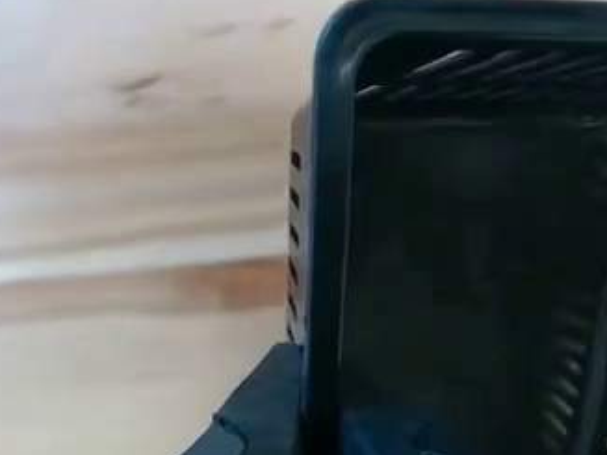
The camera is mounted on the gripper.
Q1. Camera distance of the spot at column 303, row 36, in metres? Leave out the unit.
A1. 0.170

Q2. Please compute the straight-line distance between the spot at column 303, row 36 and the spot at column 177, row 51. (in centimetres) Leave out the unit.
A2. 3.5

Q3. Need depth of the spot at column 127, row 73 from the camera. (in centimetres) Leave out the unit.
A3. 16.2

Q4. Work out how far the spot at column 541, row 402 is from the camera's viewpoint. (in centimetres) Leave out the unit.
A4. 19.3

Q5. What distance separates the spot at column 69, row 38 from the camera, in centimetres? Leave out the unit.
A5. 15.8

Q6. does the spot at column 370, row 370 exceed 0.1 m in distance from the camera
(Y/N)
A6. Y

